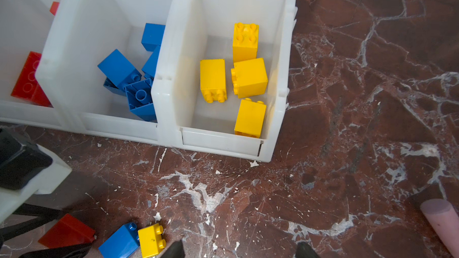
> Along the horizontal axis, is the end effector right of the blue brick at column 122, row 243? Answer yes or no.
yes
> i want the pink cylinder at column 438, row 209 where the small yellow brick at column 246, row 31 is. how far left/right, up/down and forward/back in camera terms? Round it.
left 21 centimetres, up 20 centimetres and forward 3 centimetres
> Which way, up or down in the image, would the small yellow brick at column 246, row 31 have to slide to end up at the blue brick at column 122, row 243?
down
